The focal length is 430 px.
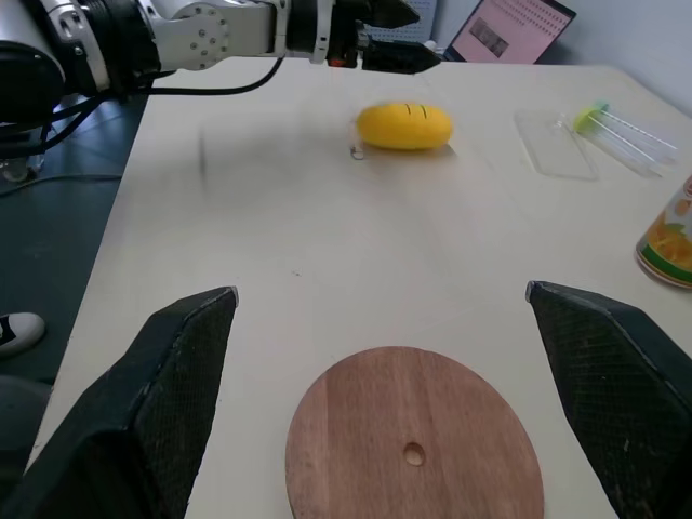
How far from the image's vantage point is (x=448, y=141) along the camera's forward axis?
52.8 cm

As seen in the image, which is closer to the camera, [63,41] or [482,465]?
[482,465]

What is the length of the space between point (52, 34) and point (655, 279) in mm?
530

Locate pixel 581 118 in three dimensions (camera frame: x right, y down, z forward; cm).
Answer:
(31.8, -19.1, 57.2)

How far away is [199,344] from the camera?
77mm

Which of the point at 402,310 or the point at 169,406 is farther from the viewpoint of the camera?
the point at 402,310

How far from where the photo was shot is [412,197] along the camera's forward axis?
1.432 ft

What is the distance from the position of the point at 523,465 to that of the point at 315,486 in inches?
4.65

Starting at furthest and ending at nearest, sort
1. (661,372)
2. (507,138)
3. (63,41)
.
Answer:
(507,138), (63,41), (661,372)

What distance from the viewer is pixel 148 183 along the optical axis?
0.415m

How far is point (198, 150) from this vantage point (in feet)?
1.508

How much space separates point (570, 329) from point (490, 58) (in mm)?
1084

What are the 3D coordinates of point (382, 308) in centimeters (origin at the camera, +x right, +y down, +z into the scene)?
(2.9, 3.7, 32.8)

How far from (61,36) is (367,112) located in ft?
0.932

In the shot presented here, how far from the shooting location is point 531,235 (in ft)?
1.355

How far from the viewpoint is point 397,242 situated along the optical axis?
0.384 m

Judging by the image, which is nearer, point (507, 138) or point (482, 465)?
point (482, 465)

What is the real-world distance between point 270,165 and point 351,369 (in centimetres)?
25.8

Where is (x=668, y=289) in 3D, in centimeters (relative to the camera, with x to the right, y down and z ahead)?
(28.7, 2.6, 37.7)

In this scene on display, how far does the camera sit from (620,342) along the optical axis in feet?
0.224

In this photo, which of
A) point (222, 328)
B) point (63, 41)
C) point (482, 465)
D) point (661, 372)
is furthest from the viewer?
point (63, 41)

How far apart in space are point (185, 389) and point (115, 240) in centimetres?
33.5

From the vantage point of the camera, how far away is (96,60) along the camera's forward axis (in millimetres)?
320
